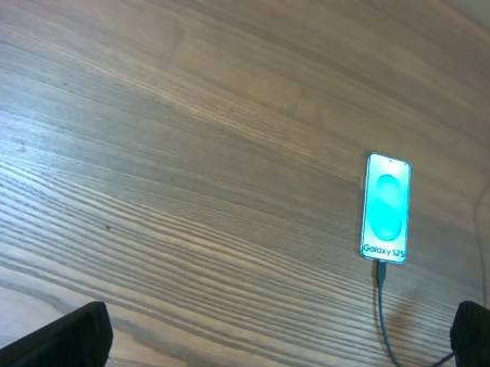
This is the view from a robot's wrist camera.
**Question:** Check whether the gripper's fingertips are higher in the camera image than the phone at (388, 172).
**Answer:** No

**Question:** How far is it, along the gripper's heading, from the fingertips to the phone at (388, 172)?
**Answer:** 15.3 inches

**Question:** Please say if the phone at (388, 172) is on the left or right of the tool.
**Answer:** Right

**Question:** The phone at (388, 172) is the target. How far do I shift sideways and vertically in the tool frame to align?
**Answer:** Right: 5.7 inches / down: 4.5 inches

